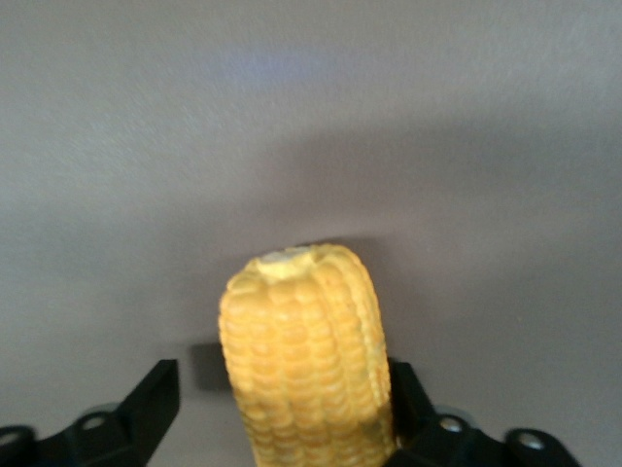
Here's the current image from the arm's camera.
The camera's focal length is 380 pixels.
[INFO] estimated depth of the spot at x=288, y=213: 13.8 centimeters
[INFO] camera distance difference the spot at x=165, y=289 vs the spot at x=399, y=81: 2.3 centimeters
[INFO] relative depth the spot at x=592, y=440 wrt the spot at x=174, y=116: 2.0 centimeters
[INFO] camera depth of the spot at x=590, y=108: 12.4 centimeters
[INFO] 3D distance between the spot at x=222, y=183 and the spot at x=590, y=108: 12.8 centimeters
